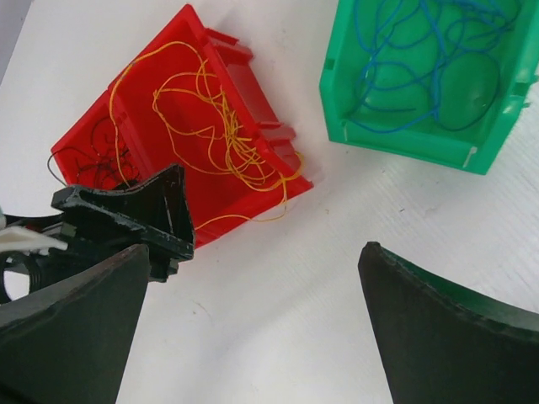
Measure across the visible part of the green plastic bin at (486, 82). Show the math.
Physical size ≈ 12.0 cm
Edges: (329, 44), (528, 89)
Size in the image = √((528 − 329)² + (89 − 44)²) = 204 px
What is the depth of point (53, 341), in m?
0.079
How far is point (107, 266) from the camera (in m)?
0.112
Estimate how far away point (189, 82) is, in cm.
37.6
